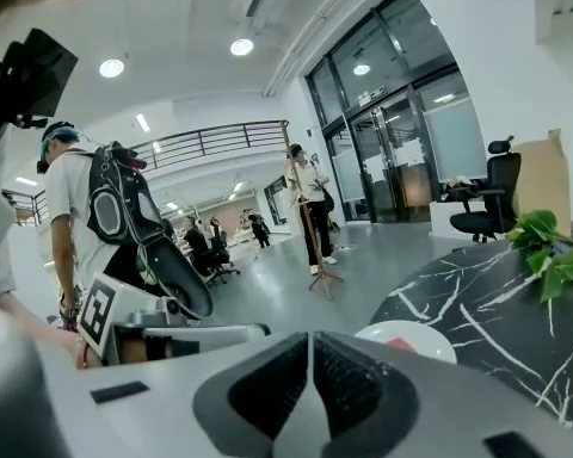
what depth is pixel (x=406, y=191) at -> around 315 centimetres
what depth is pixel (x=404, y=94) at -> around 250 centimetres
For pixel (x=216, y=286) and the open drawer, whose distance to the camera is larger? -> no open drawer in view
